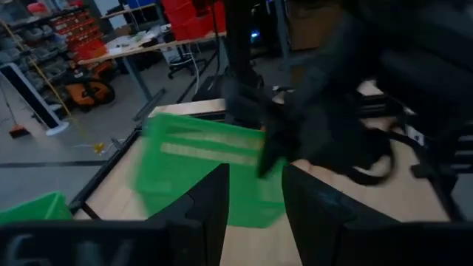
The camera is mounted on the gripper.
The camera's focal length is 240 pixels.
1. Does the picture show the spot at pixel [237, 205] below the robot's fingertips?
Yes.
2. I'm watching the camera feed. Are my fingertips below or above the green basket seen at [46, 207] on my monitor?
Above.
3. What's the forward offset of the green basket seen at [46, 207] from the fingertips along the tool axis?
14.2 cm.
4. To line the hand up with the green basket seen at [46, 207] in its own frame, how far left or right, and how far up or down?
Left 24.2 cm, down 12.5 cm.
